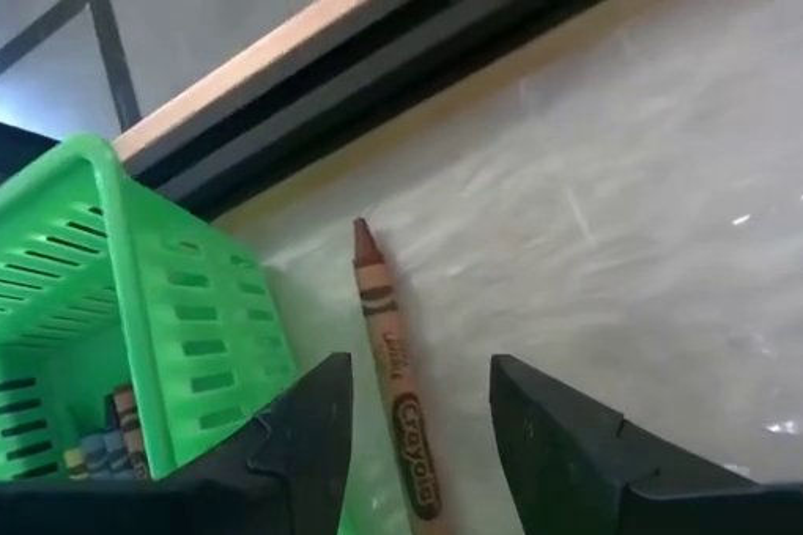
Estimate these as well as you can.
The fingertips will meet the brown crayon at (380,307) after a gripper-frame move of 0.9 centimetres to the left, 0.8 centimetres up and 2.1 centimetres forward.
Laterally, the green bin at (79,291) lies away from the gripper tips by 9.4 centimetres to the left.
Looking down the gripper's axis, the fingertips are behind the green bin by 3.8 centimetres.
